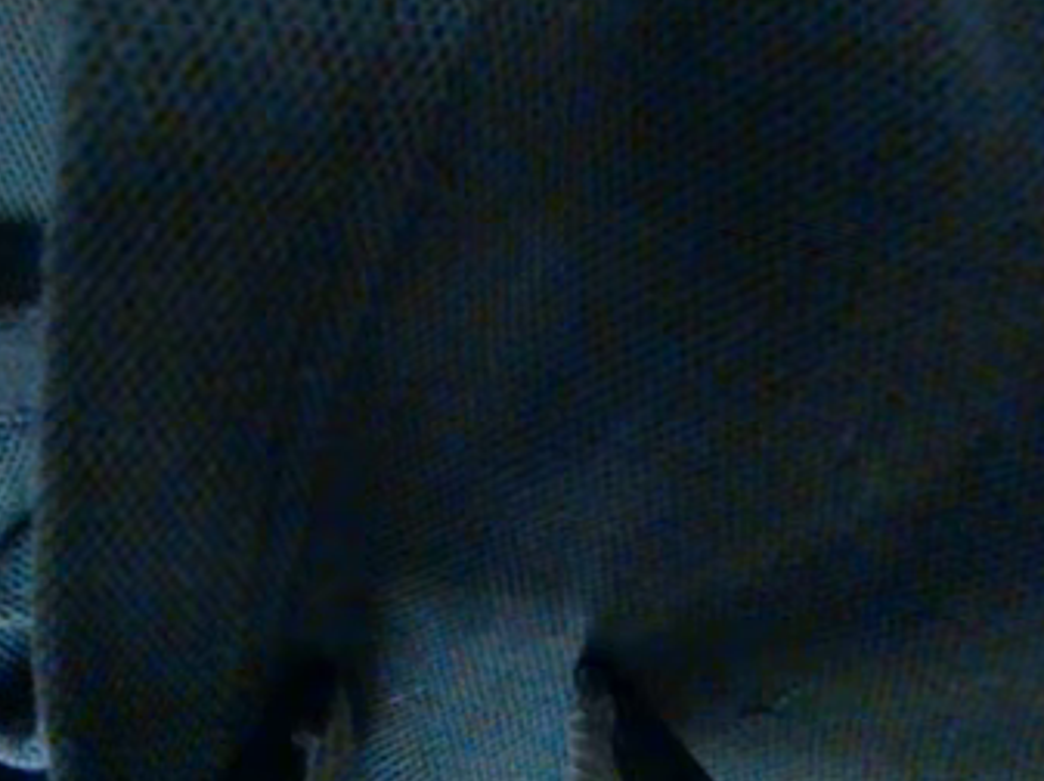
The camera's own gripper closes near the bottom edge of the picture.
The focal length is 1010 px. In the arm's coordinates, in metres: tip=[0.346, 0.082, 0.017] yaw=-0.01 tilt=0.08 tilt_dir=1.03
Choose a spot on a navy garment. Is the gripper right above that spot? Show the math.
Navy garment: at (745, 289)
Spot straight below the gripper: (451, 707)
Gap right in the image ≈ 0.026 m
Gap up in the image ≈ 0.042 m
Image right, in the arm's axes = (cos(yaw), sin(yaw)) = (cos(-0.01), sin(-0.01)) = (1.000, -0.010)
Image up, in the arm's axes = (-sin(yaw), cos(yaw)) = (0.010, 1.000)
Move = gap right × image right + gap up × image up = 0.026 × (1.000, -0.010) + 0.042 × (0.010, 1.000) = (0.026, 0.042) m
New position = tip + move = (0.346, 0.082) + (0.026, 0.042) = (0.372, 0.124) m
Length of the move = √(0.026² + 0.042²) = 0.049 m
Lined up (within 0.02 m)? 0.049 ≥ 0.02, so no
